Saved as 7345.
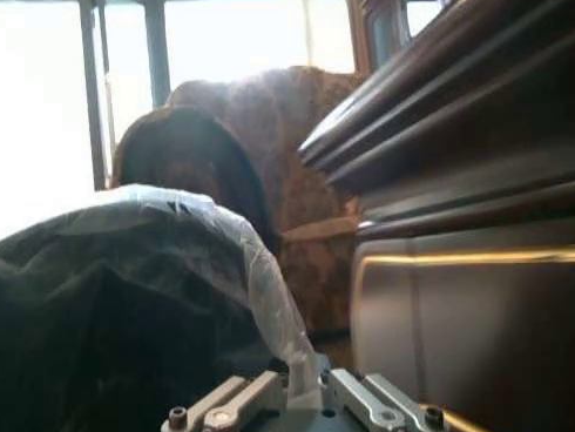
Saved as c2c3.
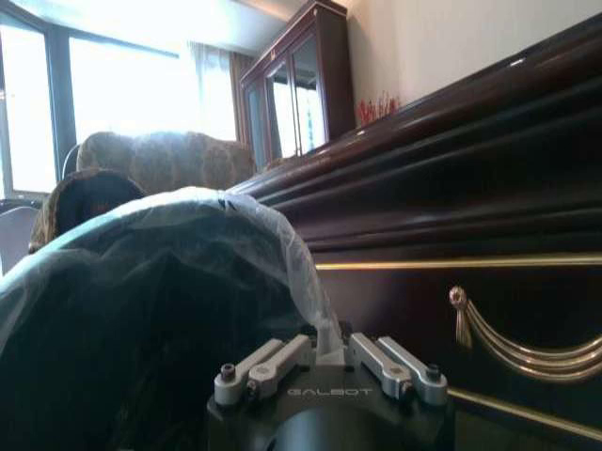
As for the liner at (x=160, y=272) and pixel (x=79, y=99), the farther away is pixel (x=79, y=99).
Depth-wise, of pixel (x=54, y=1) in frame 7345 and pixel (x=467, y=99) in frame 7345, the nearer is pixel (x=467, y=99) in frame 7345.
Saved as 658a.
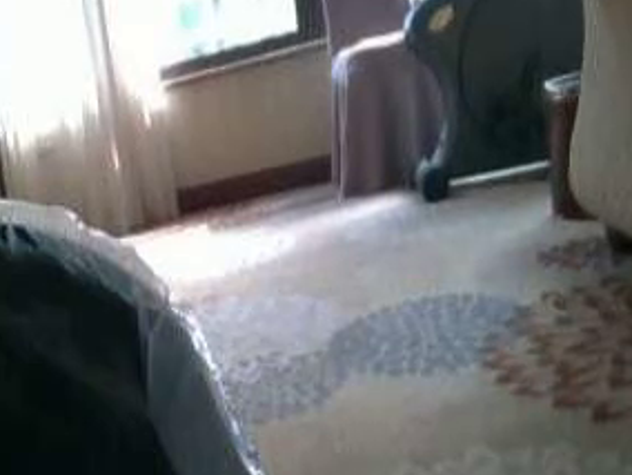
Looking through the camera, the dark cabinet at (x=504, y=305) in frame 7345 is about 9.5 in away.
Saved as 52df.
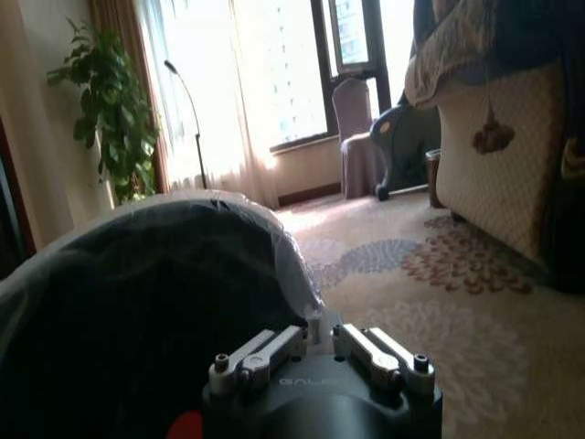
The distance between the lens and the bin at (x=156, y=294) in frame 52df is 8.9 in.
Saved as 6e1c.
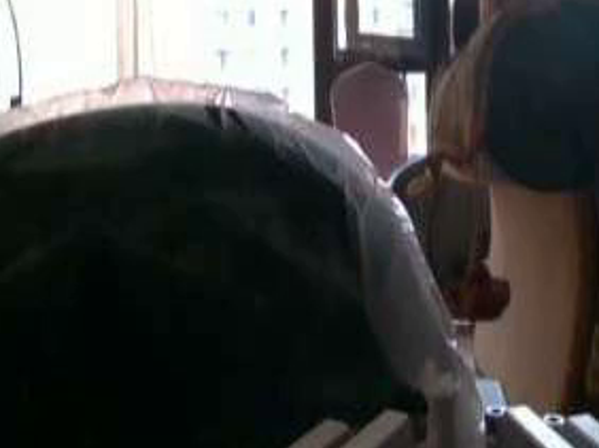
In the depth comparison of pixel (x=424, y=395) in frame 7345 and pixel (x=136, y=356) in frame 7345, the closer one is pixel (x=136, y=356) in frame 7345.
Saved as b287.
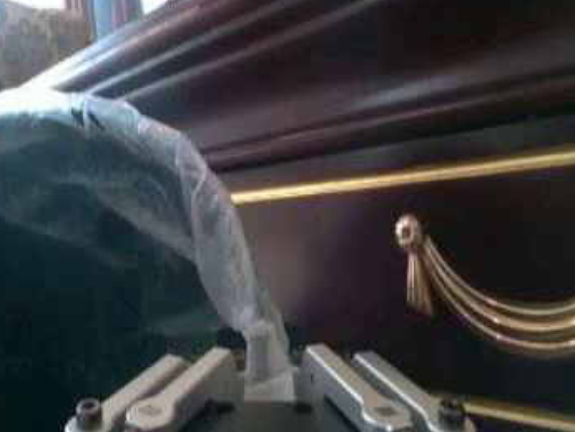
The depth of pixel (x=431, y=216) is 11.9 in.
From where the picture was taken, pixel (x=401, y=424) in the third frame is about 40.7 in away.
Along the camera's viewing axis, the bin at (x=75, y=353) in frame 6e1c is 10.3 in out.
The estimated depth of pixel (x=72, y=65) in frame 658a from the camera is 120.8 in.
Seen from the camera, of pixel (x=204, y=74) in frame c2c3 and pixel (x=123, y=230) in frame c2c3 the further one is pixel (x=204, y=74) in frame c2c3.
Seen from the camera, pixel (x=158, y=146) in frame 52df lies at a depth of 123.5 in.
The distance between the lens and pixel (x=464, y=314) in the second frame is 10.8 in.
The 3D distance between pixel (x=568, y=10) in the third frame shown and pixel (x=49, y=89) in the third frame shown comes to 80.0 in.
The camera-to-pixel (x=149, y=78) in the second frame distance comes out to 139.7 in.
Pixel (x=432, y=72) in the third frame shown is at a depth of 96.7 in.
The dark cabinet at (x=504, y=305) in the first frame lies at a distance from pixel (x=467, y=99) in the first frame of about 3.8 in.
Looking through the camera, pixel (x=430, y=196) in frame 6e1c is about 100.1 in away.
